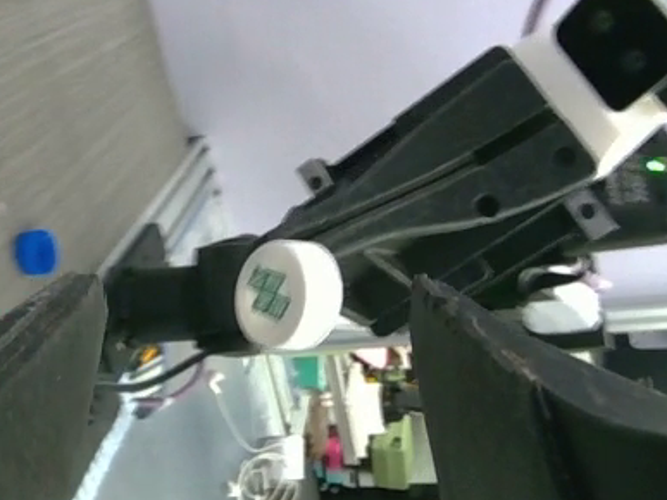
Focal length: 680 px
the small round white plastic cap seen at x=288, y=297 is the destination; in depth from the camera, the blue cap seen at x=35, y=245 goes closer
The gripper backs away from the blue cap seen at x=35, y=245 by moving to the right.
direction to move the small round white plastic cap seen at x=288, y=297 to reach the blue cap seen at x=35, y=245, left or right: left
